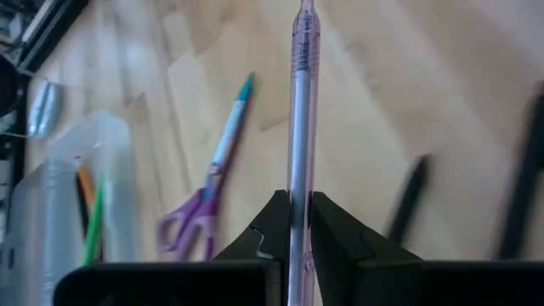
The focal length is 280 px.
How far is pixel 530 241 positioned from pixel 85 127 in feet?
1.36

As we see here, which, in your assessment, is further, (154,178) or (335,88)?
(154,178)

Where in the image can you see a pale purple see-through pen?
(299, 101)

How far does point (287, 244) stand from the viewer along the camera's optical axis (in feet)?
0.22

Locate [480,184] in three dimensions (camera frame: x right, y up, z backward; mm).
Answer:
(113, -16, -149)

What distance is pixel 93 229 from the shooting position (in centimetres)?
31.0

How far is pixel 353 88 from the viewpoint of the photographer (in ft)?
0.65

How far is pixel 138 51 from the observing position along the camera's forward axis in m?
0.37

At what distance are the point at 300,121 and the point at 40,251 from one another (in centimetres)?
49.5

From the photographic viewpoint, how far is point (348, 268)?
59 millimetres

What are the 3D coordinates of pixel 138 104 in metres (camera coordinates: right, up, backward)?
(-0.171, 0.065, -0.345)

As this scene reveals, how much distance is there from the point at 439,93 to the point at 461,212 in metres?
0.07

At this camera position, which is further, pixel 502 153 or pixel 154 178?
pixel 154 178

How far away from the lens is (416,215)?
0.16 metres

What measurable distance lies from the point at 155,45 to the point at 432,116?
0.33 m

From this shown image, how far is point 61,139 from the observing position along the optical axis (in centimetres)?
34.9

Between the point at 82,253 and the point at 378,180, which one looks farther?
the point at 82,253

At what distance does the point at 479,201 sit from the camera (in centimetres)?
14.8
